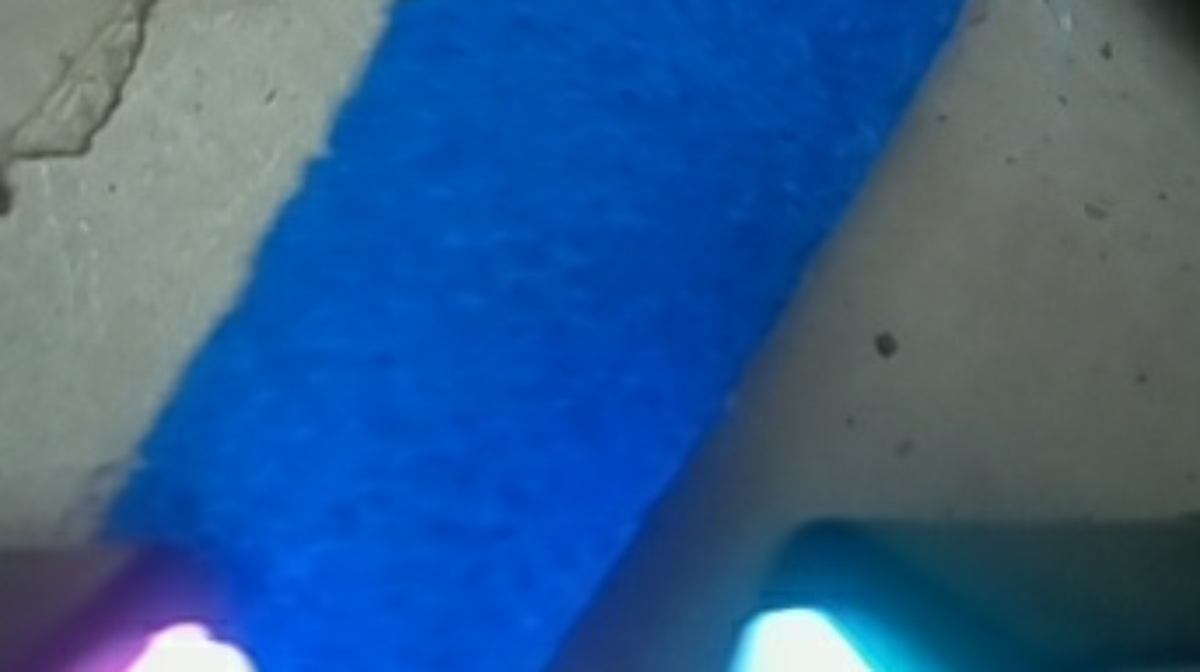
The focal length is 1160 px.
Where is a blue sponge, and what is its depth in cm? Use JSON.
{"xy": [603, 138], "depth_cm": 7.8}
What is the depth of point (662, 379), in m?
0.077
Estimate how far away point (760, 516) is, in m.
0.084
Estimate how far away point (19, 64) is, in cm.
8.5
